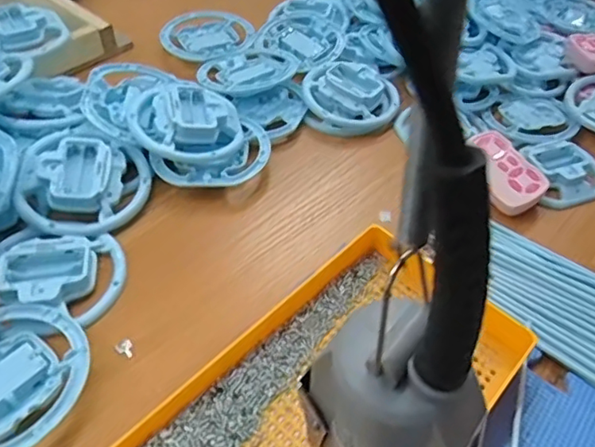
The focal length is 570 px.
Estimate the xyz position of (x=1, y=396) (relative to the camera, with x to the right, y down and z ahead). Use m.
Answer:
(-0.181, 0.105, 0.398)

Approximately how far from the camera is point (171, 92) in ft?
1.75

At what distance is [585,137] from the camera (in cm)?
57.5

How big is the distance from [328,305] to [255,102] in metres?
0.28

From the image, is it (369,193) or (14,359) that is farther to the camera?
(369,193)

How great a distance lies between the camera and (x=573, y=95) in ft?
1.96

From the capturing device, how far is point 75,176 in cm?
49.8

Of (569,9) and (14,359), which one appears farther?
(569,9)

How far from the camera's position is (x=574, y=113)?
583 millimetres

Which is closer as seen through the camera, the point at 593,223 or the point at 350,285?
the point at 350,285

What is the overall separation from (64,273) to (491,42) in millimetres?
514

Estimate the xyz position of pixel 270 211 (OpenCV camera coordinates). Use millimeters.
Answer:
(-22, -12, 518)

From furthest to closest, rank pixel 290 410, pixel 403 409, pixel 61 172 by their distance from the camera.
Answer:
pixel 61 172
pixel 290 410
pixel 403 409

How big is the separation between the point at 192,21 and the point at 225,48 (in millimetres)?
68

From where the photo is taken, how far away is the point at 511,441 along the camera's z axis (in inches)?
14.30

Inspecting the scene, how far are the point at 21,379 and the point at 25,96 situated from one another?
249mm

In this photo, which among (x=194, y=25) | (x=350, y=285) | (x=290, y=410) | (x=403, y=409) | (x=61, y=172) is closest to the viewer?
(x=403, y=409)

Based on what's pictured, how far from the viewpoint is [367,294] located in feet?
1.43

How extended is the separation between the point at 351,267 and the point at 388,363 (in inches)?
12.43

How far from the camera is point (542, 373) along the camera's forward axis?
415 mm

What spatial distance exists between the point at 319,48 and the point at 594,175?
33.9cm

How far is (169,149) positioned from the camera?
0.51 meters

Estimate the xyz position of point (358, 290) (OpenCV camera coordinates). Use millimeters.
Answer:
(48, 50, 435)
